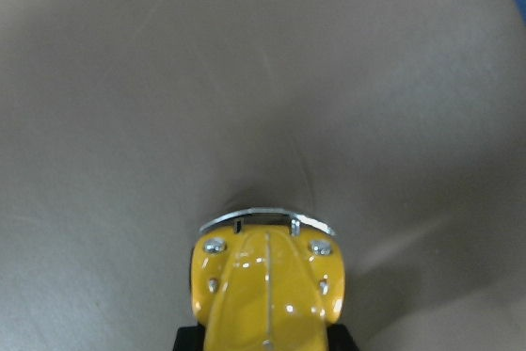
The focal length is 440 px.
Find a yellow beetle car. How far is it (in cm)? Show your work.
Position in the image: (267, 266)
Edges: (195, 314), (339, 314)
Size in the image = 339 − 195 = 144 px
Physical size ≈ 4.7 cm
Distance from the camera = focal length × physical size / size in the image = 440 × 4.7 / 144 = 14.4 cm
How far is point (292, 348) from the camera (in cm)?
12.8
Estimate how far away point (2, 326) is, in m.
0.17
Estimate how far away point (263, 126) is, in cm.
14.7
